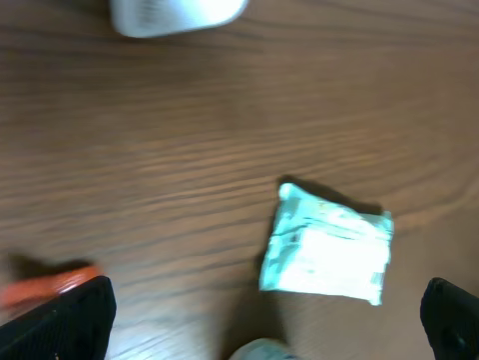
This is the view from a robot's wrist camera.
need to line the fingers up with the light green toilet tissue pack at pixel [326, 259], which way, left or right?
right
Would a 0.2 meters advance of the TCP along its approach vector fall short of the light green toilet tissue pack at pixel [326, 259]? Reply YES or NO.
NO
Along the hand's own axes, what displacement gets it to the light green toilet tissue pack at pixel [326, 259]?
right: 0.047 meters / down: 0.091 meters / forward: 0.126 meters
